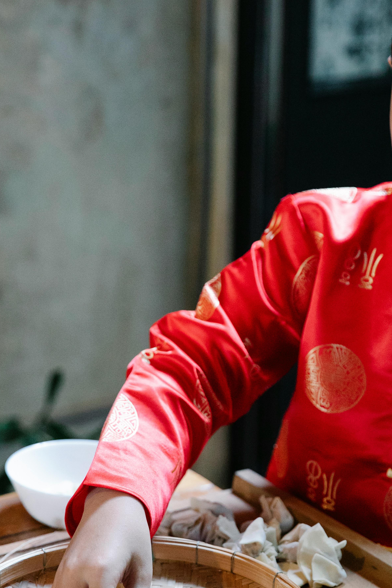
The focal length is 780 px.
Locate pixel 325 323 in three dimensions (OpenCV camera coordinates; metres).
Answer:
(0.18, 0.04, 1.09)

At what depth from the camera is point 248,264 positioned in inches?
44.6

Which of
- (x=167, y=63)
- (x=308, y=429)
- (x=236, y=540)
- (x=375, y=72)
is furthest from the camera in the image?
(x=167, y=63)

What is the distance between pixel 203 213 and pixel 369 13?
2.69ft

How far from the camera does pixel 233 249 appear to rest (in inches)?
103

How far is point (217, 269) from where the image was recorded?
8.65 ft

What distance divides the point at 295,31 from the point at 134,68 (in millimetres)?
506

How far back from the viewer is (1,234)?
230cm

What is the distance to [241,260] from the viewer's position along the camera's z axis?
1.14 m

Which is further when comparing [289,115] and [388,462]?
[289,115]

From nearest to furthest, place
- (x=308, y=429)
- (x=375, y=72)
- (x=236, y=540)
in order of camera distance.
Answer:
1. (x=236, y=540)
2. (x=308, y=429)
3. (x=375, y=72)

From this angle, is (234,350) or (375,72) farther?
(375,72)

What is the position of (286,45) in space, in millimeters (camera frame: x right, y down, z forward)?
(270, -736, 2336)

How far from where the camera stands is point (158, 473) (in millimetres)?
901

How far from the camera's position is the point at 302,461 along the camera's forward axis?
1.13 metres

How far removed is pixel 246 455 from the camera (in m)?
2.64

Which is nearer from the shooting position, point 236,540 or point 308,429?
point 236,540

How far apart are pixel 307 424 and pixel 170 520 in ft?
0.82

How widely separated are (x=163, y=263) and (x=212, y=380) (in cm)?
158

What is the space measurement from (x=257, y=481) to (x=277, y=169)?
4.90 ft

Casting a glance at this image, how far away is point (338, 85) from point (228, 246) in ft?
2.17

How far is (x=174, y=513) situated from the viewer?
1031 millimetres

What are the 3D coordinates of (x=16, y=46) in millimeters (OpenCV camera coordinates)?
(-501, -690, 2228)
